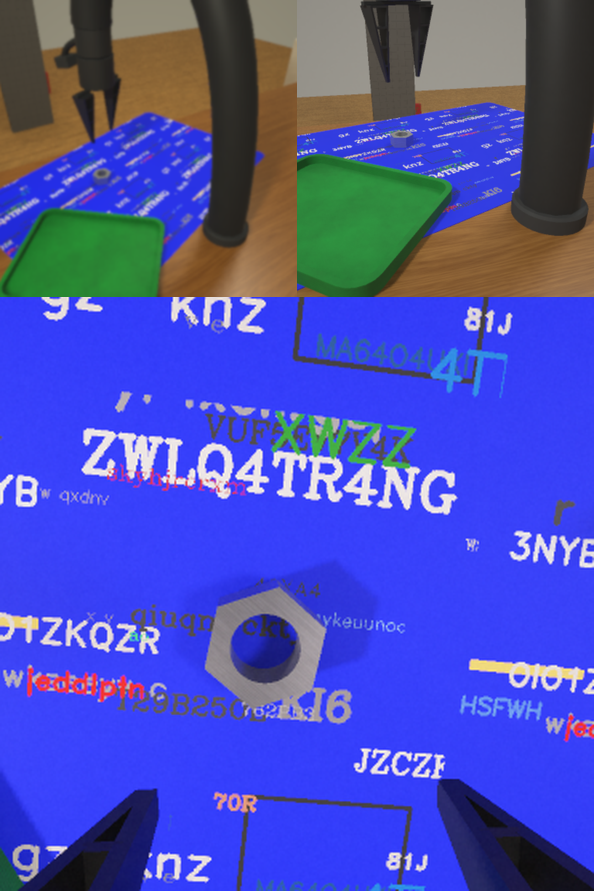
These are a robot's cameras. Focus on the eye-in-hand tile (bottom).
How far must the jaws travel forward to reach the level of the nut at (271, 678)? 10.9 cm
